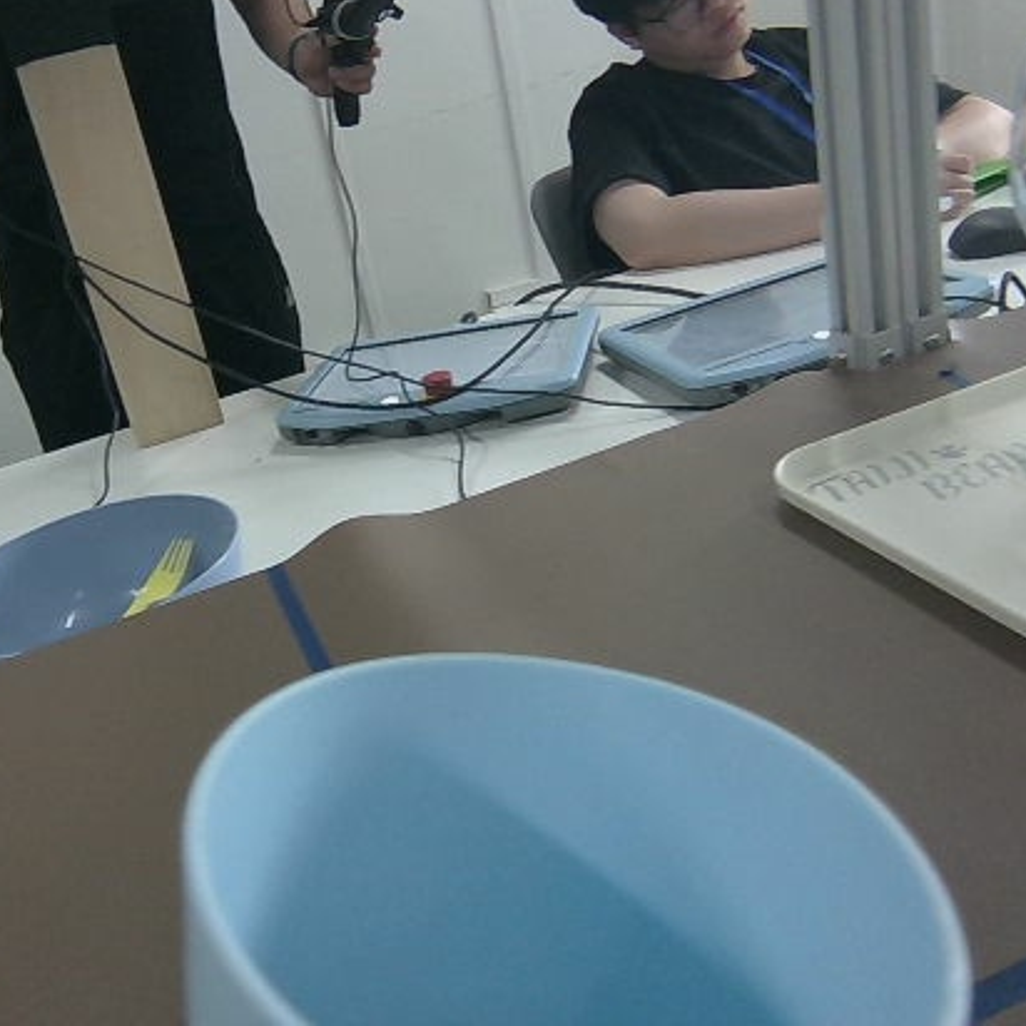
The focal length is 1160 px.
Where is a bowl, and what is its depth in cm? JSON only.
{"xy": [471, 837], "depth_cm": 17.7}
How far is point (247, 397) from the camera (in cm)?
128.0
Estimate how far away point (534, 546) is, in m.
0.59
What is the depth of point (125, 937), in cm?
39.9
